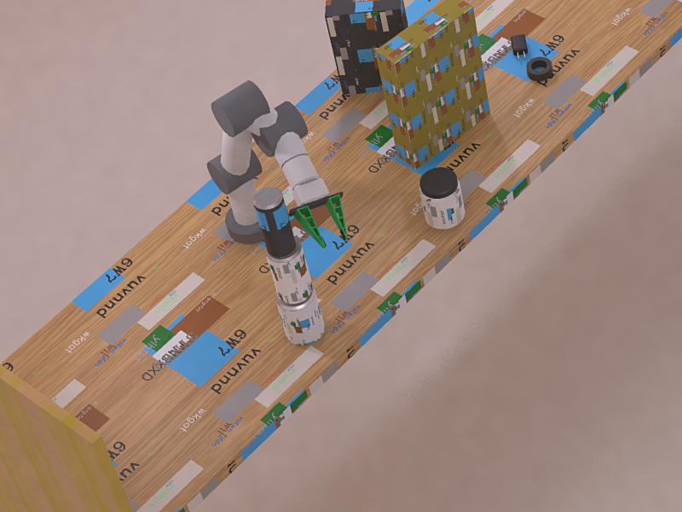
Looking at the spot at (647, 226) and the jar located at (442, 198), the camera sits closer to the jar located at (442, 198).
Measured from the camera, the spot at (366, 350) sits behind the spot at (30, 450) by 1.0 meters.
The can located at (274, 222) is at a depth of 3.5 meters.
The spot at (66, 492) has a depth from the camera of 3.6 meters.
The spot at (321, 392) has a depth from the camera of 4.5 meters.
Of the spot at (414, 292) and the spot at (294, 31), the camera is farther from the spot at (294, 31).
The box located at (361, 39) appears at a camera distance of 4.1 meters.
